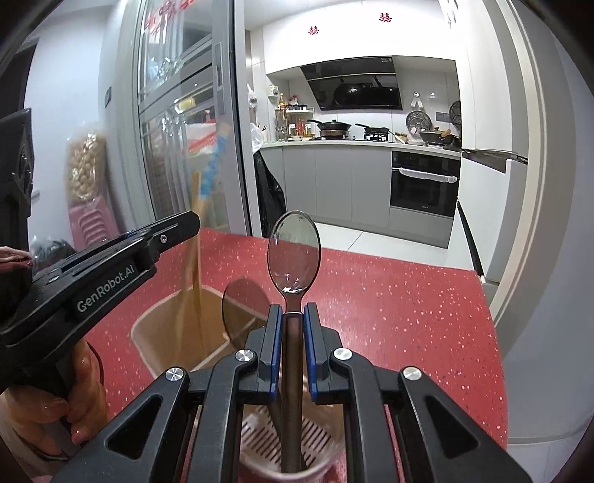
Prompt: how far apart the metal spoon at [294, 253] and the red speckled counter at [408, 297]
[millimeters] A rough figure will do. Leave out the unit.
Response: 290

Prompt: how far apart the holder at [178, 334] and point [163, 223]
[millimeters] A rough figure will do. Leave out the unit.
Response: 92

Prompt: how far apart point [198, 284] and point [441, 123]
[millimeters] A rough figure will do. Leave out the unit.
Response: 2337

